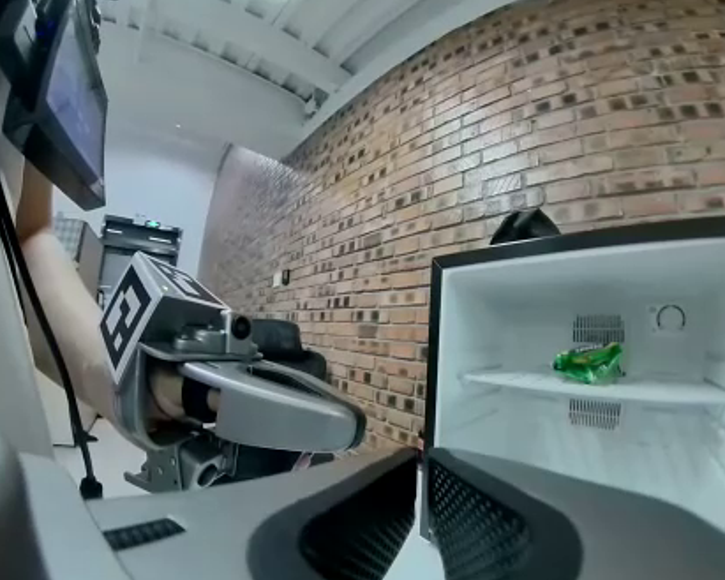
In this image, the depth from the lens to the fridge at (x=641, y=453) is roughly 22 cm.
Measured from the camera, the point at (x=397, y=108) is 107 cm away.
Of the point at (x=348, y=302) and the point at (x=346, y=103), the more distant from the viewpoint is the point at (x=346, y=103).
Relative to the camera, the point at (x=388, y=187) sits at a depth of 103 cm.
